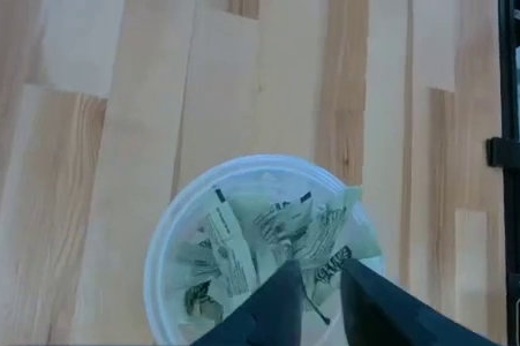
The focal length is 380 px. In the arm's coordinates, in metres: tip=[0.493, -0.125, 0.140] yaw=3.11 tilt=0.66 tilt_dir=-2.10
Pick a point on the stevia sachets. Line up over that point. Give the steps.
Stevia sachets: at (266, 235)
Going straight down, the gripper lands at: (230, 287)
Offset right in the image ≈ 0.004 m
Offset up in the image ≈ 0.023 m
Image right, in the arm's axes = (cos(yaw), sin(yaw)) = (cos(3.11), sin(3.11)) = (-1.000, 0.032)
Image up, in the arm's axes = (-sin(yaw), cos(yaw)) = (-0.032, -1.000)
Move = offset right × image right + offset up × image up = 0.004 × (-1.000, 0.032) + 0.023 × (-0.032, -1.000) = (-0.005, -0.023) m
Target = tip + move = (0.493, -0.125) + (-0.005, -0.023) = (0.488, -0.148) m
Distance to move = √((-0.005)² + (-0.023)²) = 0.024 m
Lined up before moving (within 0.02 m)? 0.024 ≥ 0.02, so no
